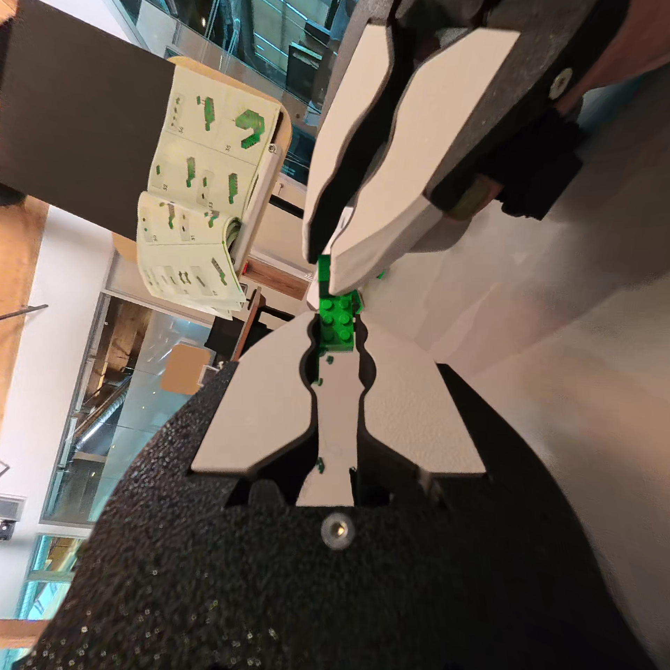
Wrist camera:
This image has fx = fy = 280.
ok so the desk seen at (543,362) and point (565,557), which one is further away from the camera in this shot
The farther one is the desk seen at (543,362).
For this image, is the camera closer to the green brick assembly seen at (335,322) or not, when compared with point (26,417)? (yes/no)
yes
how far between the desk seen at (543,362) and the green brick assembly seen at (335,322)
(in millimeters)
It's about 91 millimeters.
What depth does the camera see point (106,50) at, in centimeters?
About 44.4 centimeters from the camera.
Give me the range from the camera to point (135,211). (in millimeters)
Its depth is about 483 millimeters.
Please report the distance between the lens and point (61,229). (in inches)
I'd estimate 124.9 inches.
